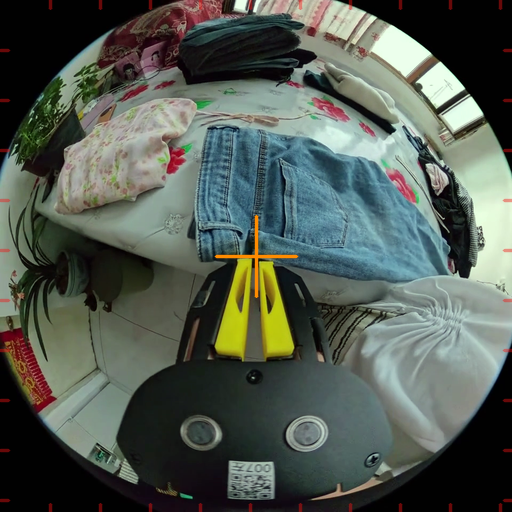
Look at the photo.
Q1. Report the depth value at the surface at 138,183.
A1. Around 168 millimetres

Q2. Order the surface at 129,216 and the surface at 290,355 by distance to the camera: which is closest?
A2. The surface at 290,355

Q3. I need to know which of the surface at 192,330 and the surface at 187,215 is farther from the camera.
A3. The surface at 187,215

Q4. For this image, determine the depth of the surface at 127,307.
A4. Around 833 millimetres

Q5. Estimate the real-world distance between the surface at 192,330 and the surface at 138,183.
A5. Around 237 millimetres

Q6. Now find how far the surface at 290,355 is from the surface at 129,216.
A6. Around 293 millimetres

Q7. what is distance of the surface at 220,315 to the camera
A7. Around 75 millimetres

